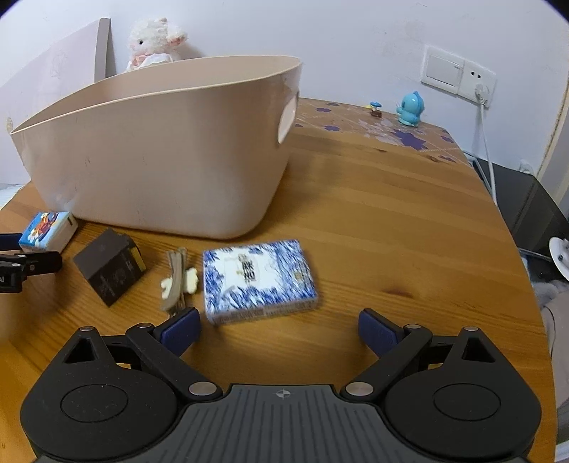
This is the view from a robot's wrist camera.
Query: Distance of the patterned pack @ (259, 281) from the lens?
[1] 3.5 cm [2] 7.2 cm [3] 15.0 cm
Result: 3
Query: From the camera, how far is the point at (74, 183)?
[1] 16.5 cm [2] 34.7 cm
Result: 1
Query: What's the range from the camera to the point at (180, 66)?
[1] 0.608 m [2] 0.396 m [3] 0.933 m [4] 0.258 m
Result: 4
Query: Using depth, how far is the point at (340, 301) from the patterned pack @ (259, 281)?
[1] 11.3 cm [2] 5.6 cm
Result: 2
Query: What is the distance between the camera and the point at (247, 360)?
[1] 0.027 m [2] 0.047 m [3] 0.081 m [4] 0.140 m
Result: 4
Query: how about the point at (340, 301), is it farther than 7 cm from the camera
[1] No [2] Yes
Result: 2
